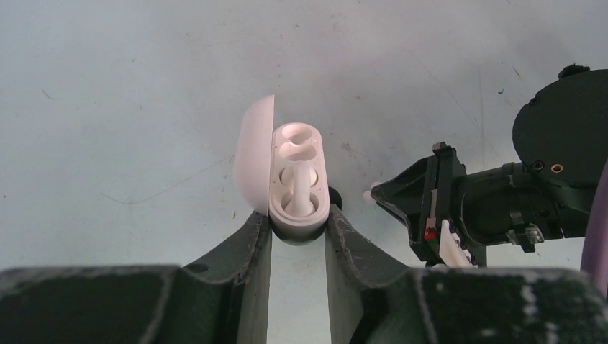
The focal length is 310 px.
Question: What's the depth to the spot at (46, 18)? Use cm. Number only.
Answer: 39

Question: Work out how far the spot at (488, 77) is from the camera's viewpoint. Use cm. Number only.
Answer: 43

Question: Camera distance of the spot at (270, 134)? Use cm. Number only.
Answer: 13

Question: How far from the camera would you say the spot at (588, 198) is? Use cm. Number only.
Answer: 15

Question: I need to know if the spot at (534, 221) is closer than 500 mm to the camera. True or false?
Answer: true

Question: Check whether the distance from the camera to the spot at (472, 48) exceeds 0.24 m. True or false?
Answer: true

